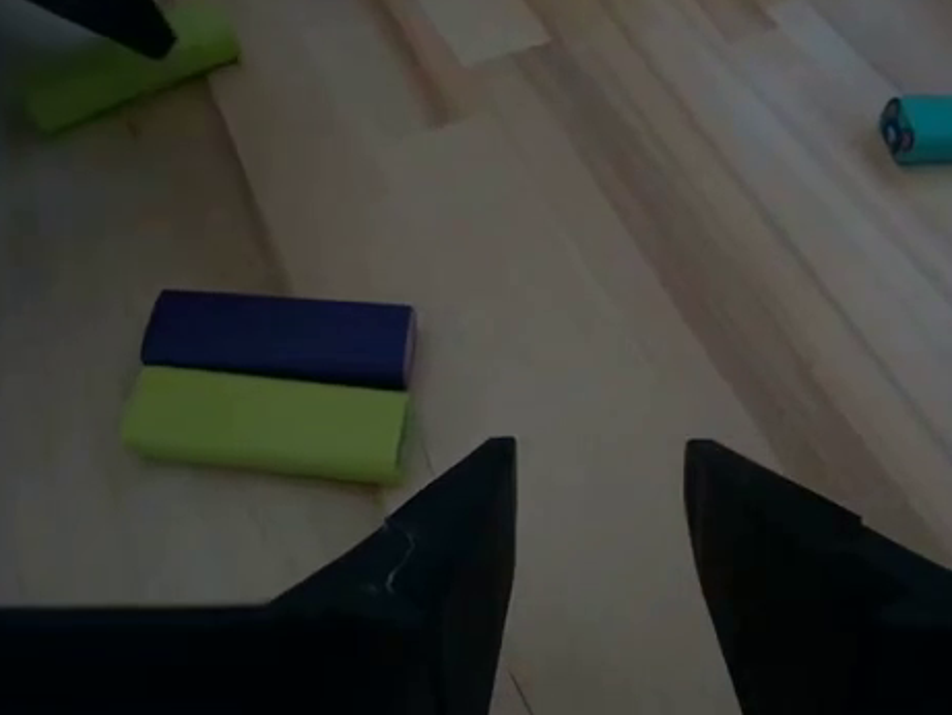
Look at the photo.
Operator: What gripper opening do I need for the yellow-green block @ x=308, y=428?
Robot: 25 mm.
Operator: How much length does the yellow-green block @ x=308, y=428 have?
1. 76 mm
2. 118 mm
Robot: 1
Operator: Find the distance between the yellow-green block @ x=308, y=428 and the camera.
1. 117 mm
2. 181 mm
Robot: 2
